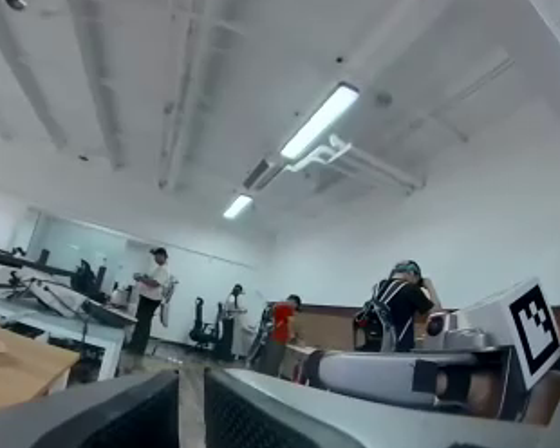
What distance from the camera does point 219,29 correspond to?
7.658 feet

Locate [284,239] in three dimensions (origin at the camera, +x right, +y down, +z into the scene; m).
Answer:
(0.106, 0.339, 6.168)

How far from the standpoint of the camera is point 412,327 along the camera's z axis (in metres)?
1.968

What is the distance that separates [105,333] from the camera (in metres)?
1.338

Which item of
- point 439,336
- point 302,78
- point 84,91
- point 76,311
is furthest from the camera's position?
point 84,91

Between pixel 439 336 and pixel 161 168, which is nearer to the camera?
pixel 439 336

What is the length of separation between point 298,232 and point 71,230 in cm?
494.7

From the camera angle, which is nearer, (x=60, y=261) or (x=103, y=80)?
(x=103, y=80)

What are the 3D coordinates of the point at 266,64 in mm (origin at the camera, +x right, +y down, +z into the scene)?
(-69, -1677, 2711)

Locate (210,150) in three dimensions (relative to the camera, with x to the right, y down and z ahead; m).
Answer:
(-1.113, -1.235, 4.392)

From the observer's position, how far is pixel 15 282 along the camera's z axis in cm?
110.6

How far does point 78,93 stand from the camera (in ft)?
10.808

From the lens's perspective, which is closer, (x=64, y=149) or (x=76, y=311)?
(x=76, y=311)

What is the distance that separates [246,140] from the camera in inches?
157.03

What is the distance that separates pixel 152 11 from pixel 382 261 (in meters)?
3.808

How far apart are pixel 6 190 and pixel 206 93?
5.051 m

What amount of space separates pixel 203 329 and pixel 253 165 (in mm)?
3314

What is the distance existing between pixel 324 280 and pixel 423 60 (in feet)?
10.568

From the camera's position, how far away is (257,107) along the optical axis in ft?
10.958

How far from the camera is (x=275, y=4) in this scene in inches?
81.95

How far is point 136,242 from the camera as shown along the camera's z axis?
211.91 inches

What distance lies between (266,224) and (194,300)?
2442 millimetres

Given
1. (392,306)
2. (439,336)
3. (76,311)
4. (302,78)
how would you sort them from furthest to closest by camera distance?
1. (302,78)
2. (392,306)
3. (76,311)
4. (439,336)
